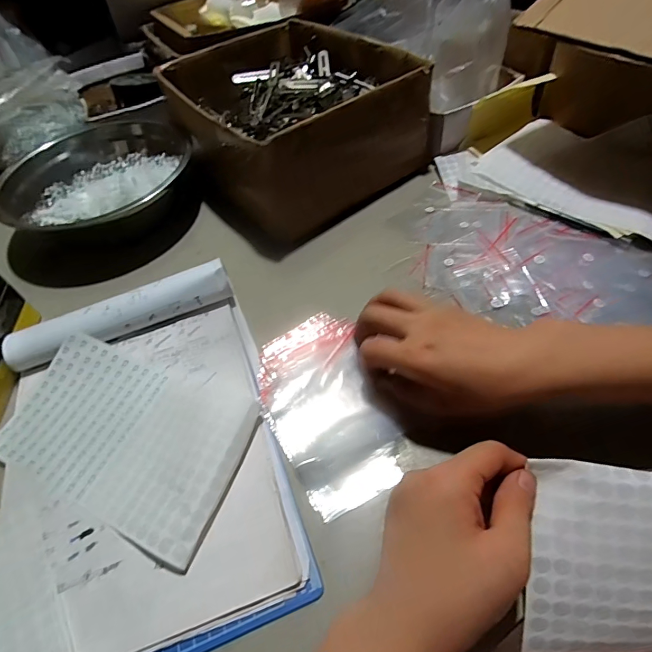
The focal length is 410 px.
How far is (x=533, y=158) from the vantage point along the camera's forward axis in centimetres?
55.0

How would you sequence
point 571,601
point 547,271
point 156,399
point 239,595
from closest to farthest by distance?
point 571,601 → point 239,595 → point 156,399 → point 547,271

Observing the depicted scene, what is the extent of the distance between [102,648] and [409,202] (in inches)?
19.98

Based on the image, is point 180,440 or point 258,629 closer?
point 258,629

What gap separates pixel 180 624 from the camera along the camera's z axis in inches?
10.41

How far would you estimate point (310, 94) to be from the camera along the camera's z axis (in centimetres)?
56.9

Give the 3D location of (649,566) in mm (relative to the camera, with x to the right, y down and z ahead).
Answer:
(190, 141, 240)

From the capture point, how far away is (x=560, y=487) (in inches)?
9.97

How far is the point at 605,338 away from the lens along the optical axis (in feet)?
0.894

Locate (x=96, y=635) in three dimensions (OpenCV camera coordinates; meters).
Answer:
(-0.145, 0.196, 0.259)

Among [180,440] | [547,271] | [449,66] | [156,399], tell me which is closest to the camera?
[180,440]

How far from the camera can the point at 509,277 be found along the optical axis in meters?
0.414

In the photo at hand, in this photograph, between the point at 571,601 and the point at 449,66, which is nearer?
the point at 571,601

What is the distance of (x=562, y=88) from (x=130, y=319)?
1.986 ft

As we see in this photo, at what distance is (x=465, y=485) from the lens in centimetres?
23.4

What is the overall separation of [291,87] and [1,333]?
1.550ft

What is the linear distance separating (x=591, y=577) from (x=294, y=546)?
0.605 ft

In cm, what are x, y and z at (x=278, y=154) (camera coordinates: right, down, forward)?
(-4.8, -17.6, 41.8)

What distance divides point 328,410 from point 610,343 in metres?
0.211

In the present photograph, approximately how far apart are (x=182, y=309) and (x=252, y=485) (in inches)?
7.57

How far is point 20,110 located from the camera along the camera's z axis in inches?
24.42

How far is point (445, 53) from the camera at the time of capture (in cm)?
54.7

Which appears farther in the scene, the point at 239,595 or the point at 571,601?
the point at 239,595
